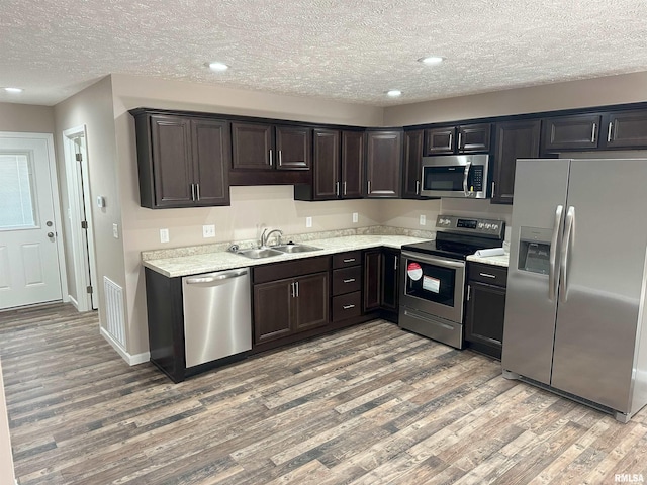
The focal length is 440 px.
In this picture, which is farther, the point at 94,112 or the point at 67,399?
the point at 94,112

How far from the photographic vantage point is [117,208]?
3.84m

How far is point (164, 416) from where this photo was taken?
3.14 m

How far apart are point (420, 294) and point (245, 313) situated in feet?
6.05

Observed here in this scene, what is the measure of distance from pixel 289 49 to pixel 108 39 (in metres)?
1.10

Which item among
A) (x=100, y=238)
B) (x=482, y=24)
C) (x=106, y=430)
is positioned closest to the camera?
(x=482, y=24)

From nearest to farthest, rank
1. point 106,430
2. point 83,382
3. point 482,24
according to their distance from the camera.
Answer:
point 482,24 → point 106,430 → point 83,382

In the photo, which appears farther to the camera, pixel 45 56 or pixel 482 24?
pixel 45 56

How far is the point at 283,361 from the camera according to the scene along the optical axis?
406cm

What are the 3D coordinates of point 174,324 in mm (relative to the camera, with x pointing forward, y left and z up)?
(3574, 1217, -673)

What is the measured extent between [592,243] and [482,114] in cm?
204

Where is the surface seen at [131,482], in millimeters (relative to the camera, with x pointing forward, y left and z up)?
(2465, 1078, -1352)

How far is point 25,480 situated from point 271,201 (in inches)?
122

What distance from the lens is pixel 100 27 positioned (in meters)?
2.43

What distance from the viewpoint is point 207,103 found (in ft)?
13.5

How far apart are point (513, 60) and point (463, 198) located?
5.52 feet

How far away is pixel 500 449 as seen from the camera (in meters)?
2.77

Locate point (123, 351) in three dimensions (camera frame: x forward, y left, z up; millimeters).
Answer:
(4094, 1867, -1016)

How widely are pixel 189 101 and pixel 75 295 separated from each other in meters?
3.23

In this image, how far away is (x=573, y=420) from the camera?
310cm

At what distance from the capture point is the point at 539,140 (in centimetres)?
390

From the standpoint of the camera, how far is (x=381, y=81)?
393 centimetres
